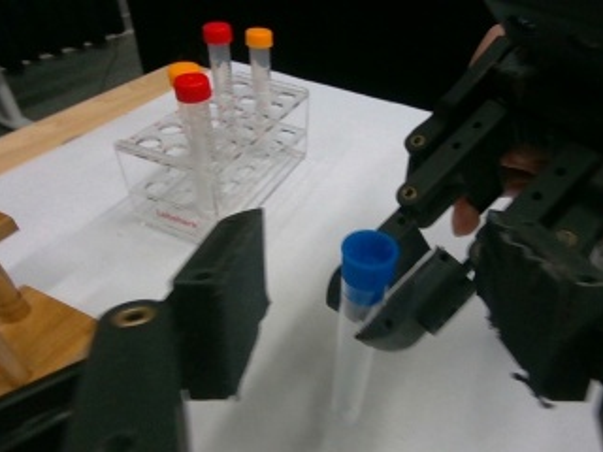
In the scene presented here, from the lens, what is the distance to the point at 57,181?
38.1cm

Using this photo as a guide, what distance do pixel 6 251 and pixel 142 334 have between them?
1.034 feet

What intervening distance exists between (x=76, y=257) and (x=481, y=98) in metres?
0.293

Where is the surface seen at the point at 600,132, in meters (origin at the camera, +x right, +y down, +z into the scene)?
(0.090, -0.028, 0.116)

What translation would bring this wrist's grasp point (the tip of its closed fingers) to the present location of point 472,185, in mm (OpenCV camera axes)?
(47, -23, 42)

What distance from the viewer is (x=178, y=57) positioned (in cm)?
146.9

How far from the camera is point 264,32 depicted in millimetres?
343

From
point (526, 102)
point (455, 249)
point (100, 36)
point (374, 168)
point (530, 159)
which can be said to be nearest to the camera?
point (526, 102)

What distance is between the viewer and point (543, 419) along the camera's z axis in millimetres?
221

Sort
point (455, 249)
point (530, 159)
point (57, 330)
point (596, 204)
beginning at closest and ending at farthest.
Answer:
point (596, 204), point (530, 159), point (57, 330), point (455, 249)

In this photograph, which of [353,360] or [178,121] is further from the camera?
[178,121]

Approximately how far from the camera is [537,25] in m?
0.111

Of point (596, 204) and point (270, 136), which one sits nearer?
point (596, 204)

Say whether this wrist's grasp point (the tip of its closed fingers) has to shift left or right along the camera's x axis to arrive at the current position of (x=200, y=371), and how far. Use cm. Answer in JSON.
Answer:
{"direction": "left", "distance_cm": 3.8}

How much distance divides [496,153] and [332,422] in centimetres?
16.4

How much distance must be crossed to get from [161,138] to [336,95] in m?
0.296

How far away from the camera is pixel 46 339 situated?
9.58 inches

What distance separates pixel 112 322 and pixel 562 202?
120mm

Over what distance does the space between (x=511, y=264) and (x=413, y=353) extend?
0.621 ft

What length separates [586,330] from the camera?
2.53 inches

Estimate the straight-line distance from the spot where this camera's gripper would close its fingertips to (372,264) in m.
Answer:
0.004

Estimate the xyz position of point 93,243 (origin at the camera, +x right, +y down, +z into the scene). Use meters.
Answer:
(-0.158, 0.014, 0.325)

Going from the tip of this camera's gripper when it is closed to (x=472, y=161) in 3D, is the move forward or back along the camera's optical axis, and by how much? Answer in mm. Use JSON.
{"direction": "forward", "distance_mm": 32}

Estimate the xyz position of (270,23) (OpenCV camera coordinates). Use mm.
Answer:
(-88, -586, 1193)

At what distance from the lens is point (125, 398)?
2.08 inches

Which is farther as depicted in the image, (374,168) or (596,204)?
(374,168)

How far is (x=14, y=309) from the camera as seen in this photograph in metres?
0.247
